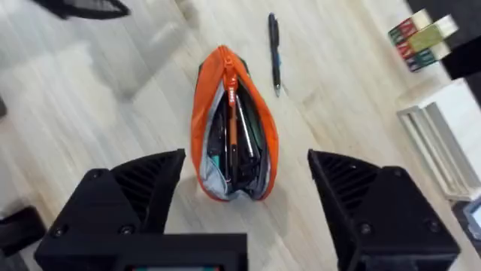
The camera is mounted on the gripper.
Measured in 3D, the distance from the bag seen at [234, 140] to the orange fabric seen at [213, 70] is 104 millimetres.
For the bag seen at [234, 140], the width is 109 millimetres.
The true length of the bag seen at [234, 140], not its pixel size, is 204 millimetres.
